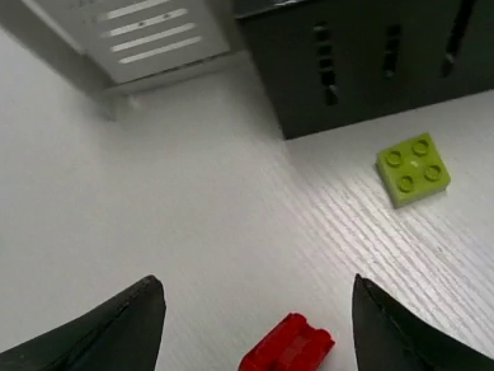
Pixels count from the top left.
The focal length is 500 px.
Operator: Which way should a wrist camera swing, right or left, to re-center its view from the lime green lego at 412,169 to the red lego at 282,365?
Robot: Left
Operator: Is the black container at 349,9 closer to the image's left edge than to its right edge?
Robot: No
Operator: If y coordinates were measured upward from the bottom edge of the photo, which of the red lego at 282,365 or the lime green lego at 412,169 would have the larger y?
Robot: The lime green lego
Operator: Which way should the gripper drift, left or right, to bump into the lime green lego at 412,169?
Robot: Right
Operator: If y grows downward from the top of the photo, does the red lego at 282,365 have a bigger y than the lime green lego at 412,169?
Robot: Yes
